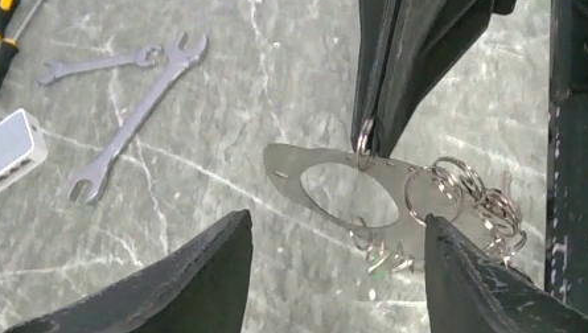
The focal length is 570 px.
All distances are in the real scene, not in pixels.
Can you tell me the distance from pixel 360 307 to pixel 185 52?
0.356 meters

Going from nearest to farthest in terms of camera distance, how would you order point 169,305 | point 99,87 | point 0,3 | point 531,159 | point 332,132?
point 169,305 → point 531,159 → point 332,132 → point 99,87 → point 0,3

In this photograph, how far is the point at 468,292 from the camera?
0.090 metres

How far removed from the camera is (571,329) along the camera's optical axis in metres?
0.074

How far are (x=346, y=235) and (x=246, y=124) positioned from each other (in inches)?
6.53

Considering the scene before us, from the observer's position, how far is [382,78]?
0.646ft

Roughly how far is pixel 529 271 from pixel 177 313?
0.387 metres

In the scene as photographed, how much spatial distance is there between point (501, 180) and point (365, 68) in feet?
0.994

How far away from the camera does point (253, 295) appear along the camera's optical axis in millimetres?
502

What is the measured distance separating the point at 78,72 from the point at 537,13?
1.717 feet

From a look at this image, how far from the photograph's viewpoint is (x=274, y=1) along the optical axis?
2.111 ft

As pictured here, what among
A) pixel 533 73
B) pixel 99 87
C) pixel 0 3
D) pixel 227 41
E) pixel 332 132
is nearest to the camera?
pixel 533 73

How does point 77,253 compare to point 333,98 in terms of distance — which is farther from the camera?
point 77,253

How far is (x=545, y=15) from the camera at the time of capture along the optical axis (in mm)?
506

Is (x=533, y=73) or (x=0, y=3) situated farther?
(x=0, y=3)

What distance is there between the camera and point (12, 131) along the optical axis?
0.679 meters

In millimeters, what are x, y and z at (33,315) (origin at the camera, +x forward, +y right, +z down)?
(583, -250, 144)

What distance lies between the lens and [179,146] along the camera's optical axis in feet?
1.988

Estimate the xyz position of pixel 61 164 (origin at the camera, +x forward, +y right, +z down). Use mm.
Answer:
(656, -252, -2)

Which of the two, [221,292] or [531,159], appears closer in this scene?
[221,292]

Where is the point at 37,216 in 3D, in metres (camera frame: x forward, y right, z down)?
(0.638, -0.269, 0.052)

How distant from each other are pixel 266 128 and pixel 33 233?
271 millimetres

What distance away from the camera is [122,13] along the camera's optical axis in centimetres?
73.1
